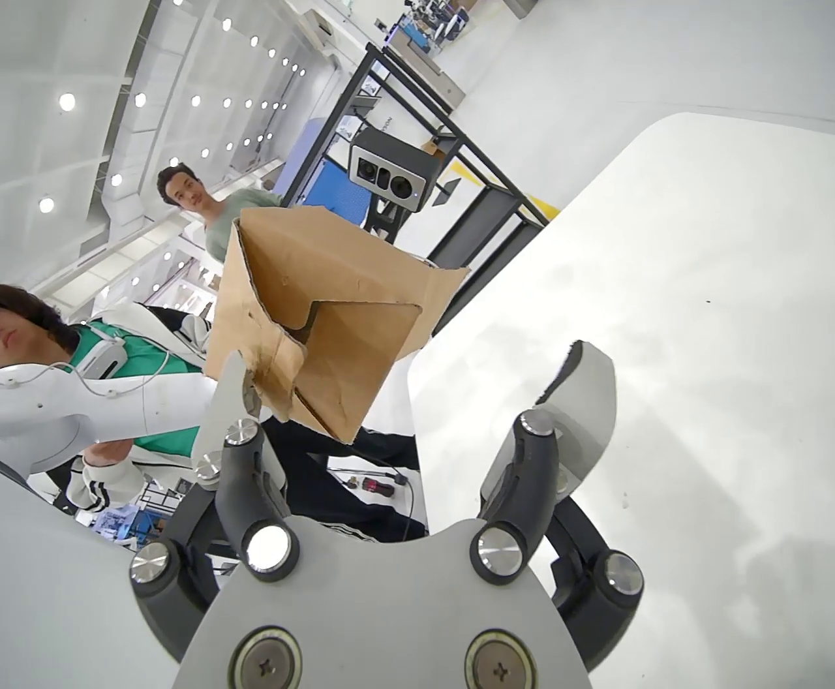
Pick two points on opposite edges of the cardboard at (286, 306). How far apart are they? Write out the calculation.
Physical span: about 8.6 cm
Endpoints: (221, 279), (402, 356)
Apparent span = sqrt((402 - 221)^2 + (356 - 279)^2) = 197 px
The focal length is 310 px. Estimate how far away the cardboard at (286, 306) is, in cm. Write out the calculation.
Depth = focal length * physical span / apparent span = 310 * 8.6 / 197 = 13.5 cm
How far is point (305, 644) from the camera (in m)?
0.05
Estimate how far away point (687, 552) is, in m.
0.21
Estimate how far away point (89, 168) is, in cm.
342.2
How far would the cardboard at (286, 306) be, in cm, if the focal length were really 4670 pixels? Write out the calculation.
Depth = focal length * physical span / apparent span = 4670 * 8.6 / 197 = 203.9 cm
